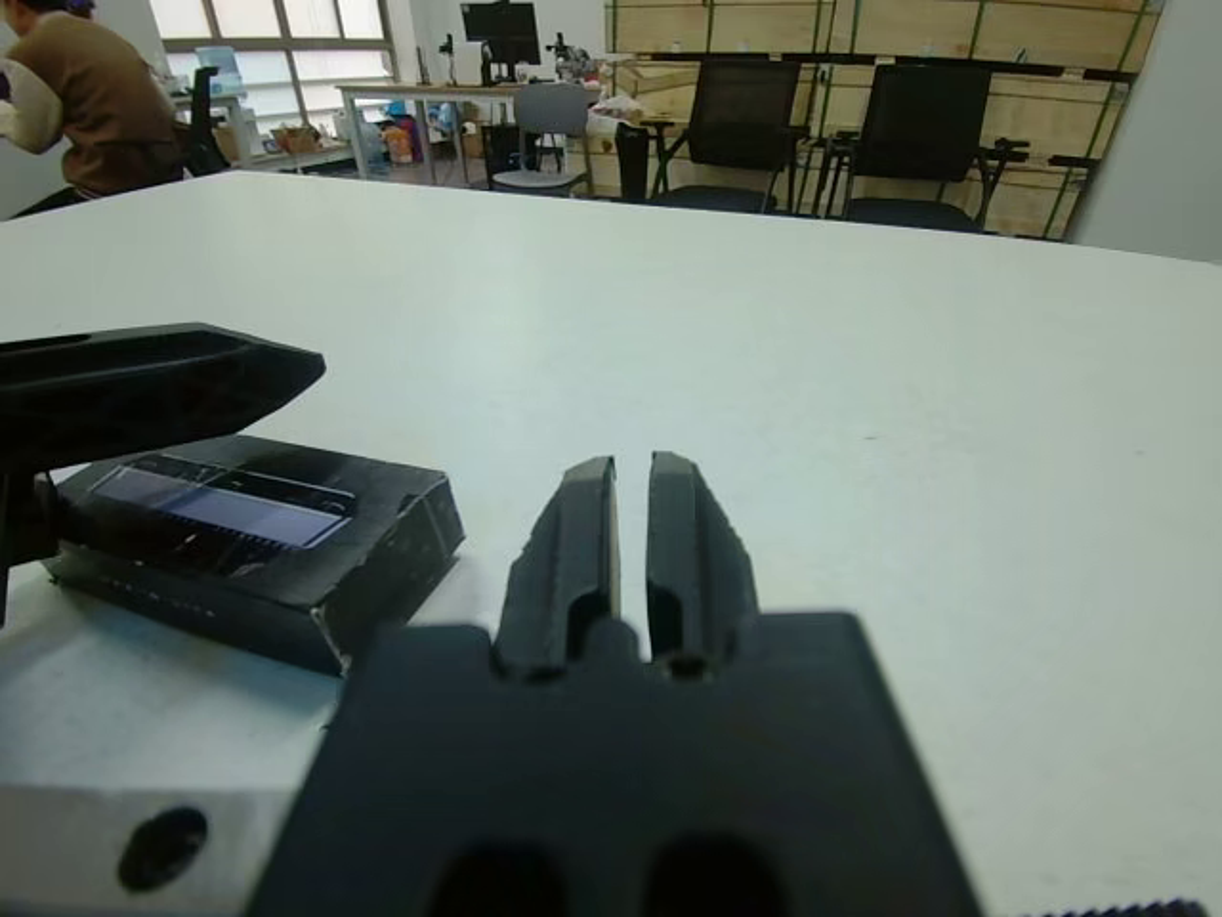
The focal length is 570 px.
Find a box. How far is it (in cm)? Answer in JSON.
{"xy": [289, 595], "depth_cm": 13.0}
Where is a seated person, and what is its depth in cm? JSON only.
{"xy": [67, 98], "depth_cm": 161.4}
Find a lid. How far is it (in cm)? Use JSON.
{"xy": [251, 501], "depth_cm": 15.5}
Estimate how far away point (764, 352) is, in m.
0.311
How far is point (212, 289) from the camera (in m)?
0.383
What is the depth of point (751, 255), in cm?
47.2
